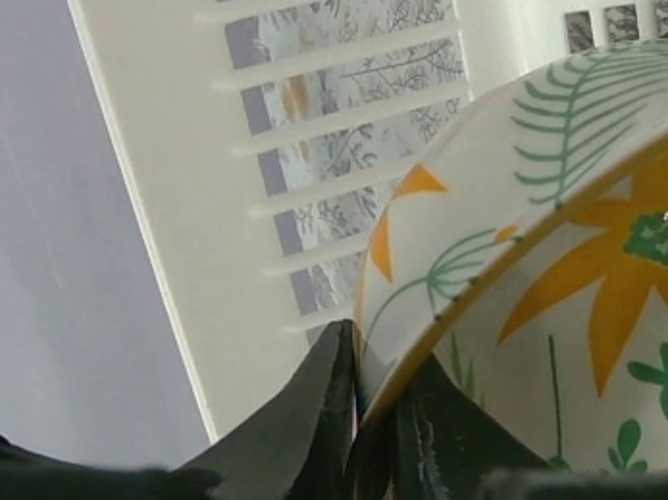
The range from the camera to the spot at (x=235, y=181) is 25.4 cm.
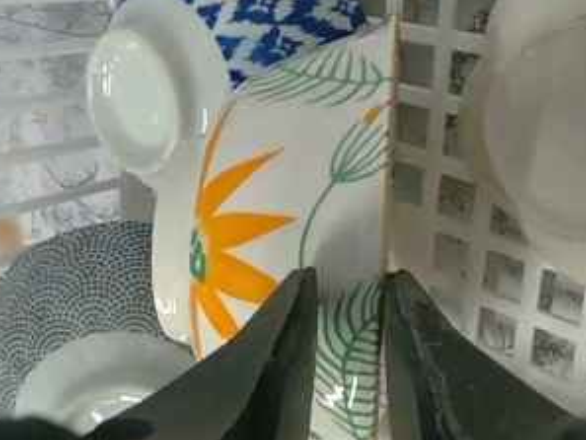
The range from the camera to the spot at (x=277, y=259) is 15.8 cm.
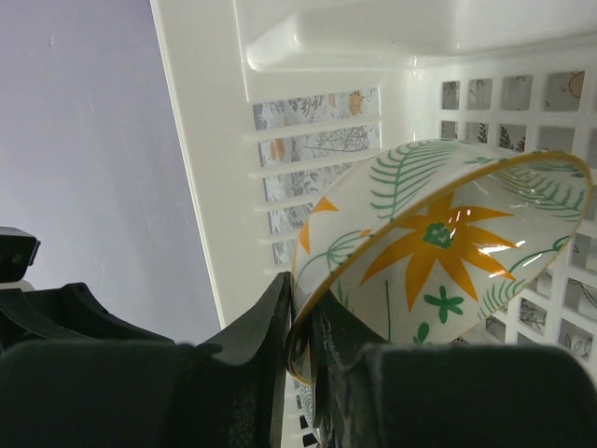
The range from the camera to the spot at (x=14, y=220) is 58.5 cm.
